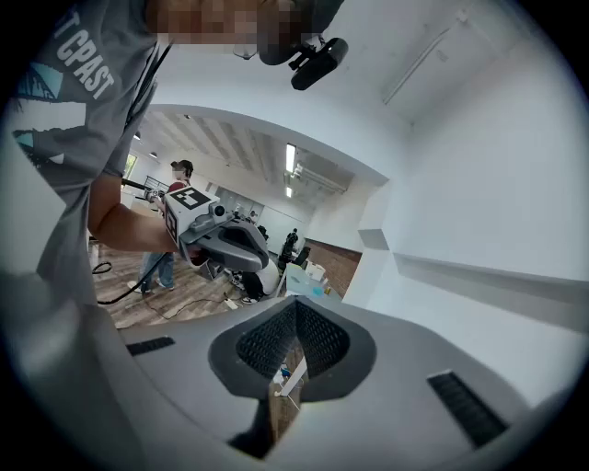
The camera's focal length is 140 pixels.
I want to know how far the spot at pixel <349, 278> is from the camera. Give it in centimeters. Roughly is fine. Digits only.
165
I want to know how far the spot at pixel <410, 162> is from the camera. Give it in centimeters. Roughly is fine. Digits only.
102
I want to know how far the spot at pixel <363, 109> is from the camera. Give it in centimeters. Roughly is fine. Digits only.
102
